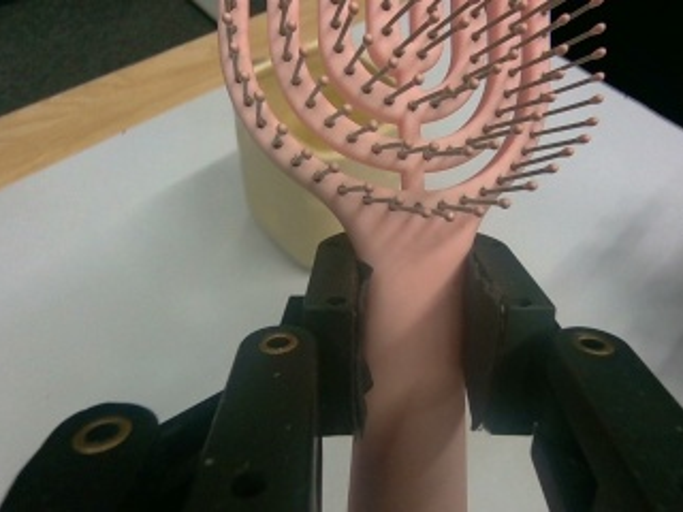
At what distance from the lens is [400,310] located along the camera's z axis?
9.2cm

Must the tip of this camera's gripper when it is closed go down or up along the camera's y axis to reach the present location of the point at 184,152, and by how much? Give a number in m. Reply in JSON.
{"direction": "up", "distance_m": 0.089}

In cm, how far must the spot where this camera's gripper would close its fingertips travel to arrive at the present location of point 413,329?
2.2

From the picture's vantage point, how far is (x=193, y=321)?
0.968 ft

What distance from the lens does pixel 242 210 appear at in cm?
34.4

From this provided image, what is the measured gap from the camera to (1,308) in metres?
0.291

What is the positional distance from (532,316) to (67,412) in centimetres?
27.2

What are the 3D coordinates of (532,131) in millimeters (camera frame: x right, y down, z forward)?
(37, -24, 88)

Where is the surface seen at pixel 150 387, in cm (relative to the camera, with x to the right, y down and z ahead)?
(-10.9, 7.6, 27.1)

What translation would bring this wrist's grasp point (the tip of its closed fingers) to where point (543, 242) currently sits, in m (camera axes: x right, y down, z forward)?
(0.139, -0.018, 0.234)

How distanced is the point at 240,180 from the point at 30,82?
1327 mm

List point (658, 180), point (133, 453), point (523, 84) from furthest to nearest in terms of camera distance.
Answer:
1. point (658, 180)
2. point (523, 84)
3. point (133, 453)

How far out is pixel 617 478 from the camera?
4.8cm

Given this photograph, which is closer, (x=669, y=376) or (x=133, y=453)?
(x=133, y=453)

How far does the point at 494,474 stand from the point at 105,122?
408 millimetres

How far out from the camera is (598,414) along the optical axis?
54 millimetres

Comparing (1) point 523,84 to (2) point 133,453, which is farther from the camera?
(1) point 523,84

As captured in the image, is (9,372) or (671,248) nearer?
(9,372)

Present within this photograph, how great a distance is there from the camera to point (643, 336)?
1.014 feet

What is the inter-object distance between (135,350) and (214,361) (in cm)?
4.7

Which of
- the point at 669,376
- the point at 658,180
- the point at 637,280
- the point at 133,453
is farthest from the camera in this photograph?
the point at 658,180

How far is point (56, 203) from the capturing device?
13.24 inches

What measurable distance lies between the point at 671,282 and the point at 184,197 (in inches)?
14.54

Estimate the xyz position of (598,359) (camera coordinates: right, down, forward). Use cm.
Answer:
(3.7, 1.5, 6.4)

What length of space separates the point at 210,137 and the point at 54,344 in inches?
7.49

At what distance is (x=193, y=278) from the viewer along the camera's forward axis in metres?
0.311

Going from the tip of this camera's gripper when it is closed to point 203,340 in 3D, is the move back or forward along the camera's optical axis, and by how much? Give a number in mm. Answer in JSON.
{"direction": "forward", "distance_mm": 176}
